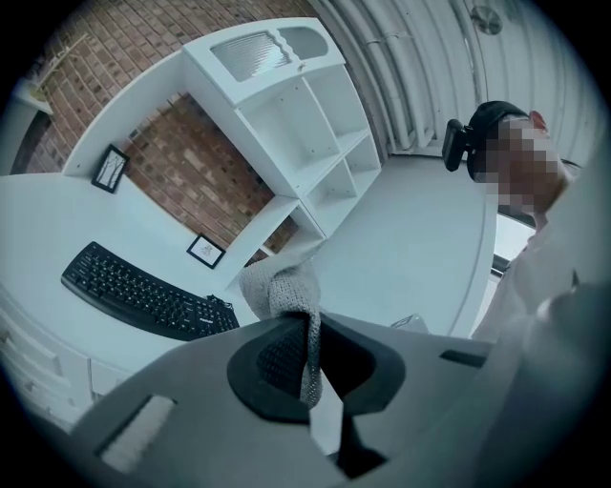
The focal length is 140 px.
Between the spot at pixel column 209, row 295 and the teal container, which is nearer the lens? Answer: I don't see a teal container.
